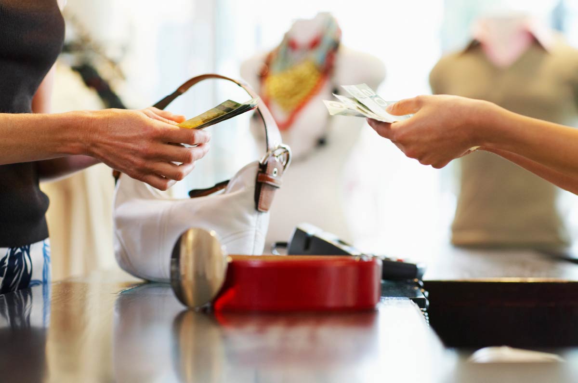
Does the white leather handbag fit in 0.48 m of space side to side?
yes
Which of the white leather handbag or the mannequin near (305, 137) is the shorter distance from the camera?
For the white leather handbag versus the mannequin near (305, 137), closer to the camera is the white leather handbag.
